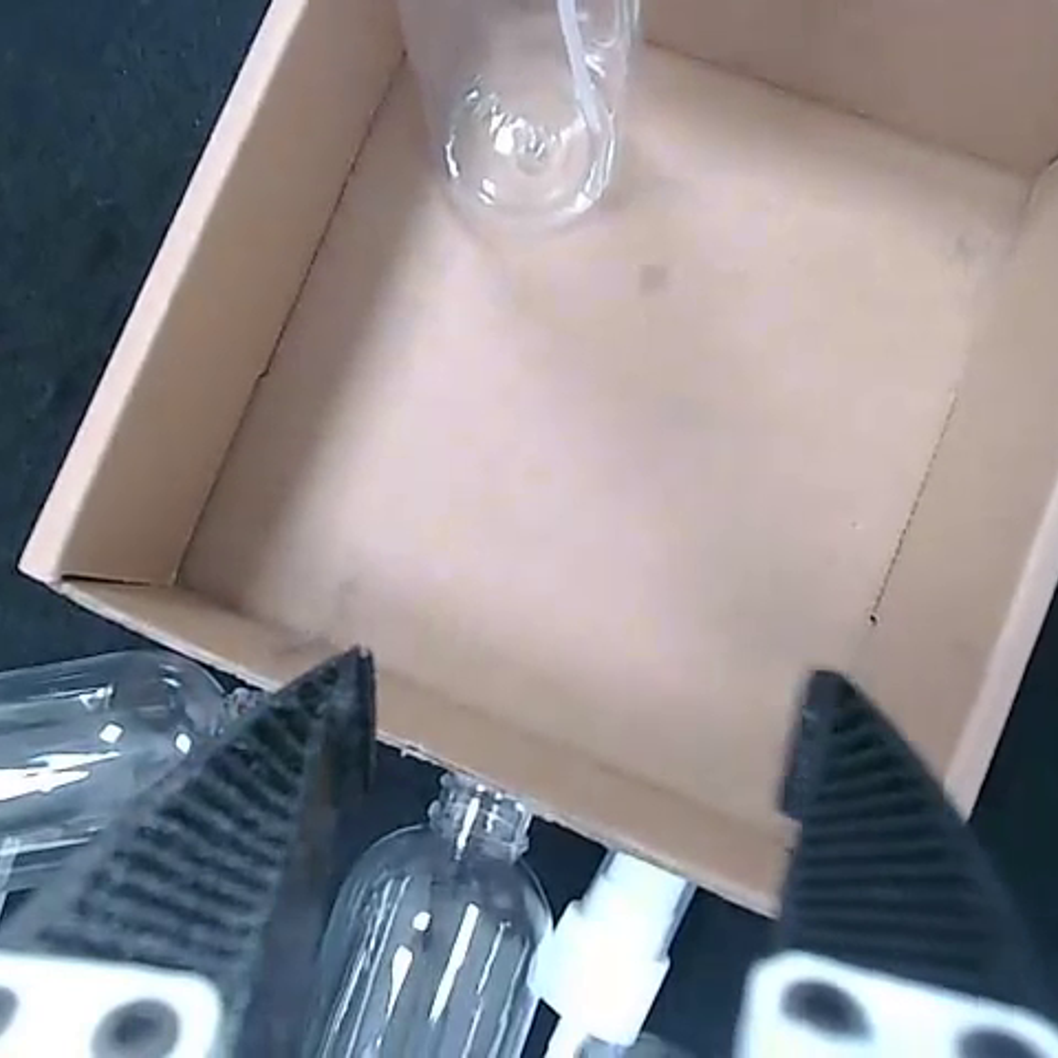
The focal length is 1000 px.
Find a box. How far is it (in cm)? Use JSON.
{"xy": [662, 441], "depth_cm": 21.2}
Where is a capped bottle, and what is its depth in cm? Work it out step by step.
Position in the image: (519, 100)
Endpoints: (426, 114), (622, 114)
Span in pixels = 622 - 426 = 196 px
Actual span ≈ 4.2 cm
Distance from the camera = focal length × actual span / span in pixels = 1000 × 4.2 / 196 = 21.4 cm
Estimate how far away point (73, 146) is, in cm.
22.7
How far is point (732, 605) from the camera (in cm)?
20.9
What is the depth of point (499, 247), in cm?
21.6
